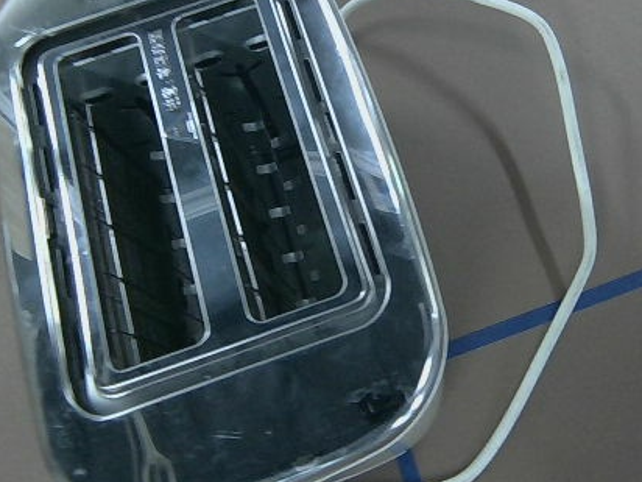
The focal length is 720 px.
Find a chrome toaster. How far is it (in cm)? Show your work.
Position in the image: (231, 315)
Edge pixels: (9, 266), (399, 169)
Span in pixels = sqrt((399 - 9)^2 + (266 - 169)^2) = 402 px
Actual span: about 15.8 cm
Depth = focal length * actual span / span in pixels = 720 * 15.8 / 402 = 28.3 cm
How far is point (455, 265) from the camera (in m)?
0.456
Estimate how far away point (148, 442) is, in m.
0.254
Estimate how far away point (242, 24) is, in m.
0.332
